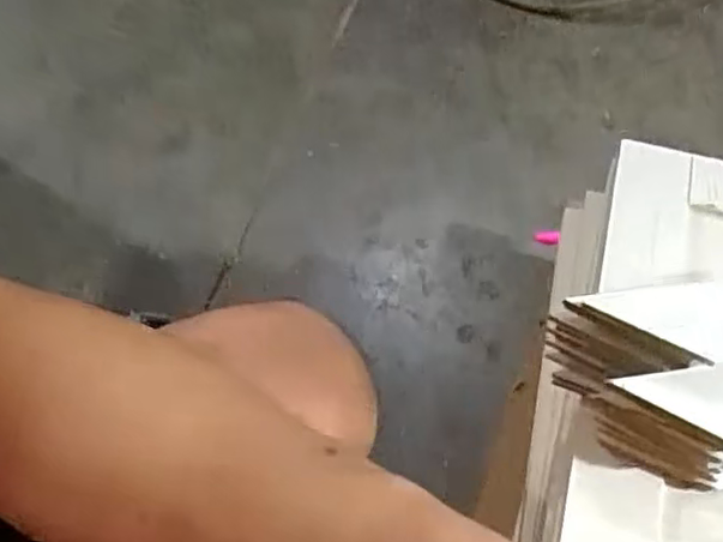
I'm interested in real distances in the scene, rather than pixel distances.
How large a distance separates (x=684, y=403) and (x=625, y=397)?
2.6 centimetres

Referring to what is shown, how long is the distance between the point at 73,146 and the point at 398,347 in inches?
16.33

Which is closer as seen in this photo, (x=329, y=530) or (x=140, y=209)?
(x=329, y=530)

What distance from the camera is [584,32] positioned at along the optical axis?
0.96 metres

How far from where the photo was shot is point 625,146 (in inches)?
18.02

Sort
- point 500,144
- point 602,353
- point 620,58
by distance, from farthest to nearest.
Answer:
point 620,58
point 500,144
point 602,353

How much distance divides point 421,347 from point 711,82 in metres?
0.59

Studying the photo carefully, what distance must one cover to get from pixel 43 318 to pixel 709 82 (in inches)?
37.82

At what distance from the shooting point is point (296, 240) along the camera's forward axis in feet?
2.91

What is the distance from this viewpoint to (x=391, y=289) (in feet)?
2.62

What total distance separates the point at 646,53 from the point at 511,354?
516 millimetres

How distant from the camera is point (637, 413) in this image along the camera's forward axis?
33.5 cm

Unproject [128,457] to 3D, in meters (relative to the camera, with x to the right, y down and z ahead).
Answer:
(-0.076, 0.063, 0.279)

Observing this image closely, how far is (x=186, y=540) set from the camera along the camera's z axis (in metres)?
0.26

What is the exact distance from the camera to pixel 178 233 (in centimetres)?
89.8

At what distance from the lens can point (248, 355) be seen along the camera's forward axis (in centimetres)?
32.4

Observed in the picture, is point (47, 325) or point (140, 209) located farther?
point (140, 209)

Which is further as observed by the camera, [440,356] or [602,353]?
[440,356]

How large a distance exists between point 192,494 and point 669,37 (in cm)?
96.8

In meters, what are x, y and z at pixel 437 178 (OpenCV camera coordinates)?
(0.088, -0.106, 0.880)

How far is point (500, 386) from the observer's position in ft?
2.48

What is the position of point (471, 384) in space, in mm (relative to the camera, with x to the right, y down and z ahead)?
(111, 112, 764)

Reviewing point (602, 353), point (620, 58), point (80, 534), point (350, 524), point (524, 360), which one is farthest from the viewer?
point (620, 58)
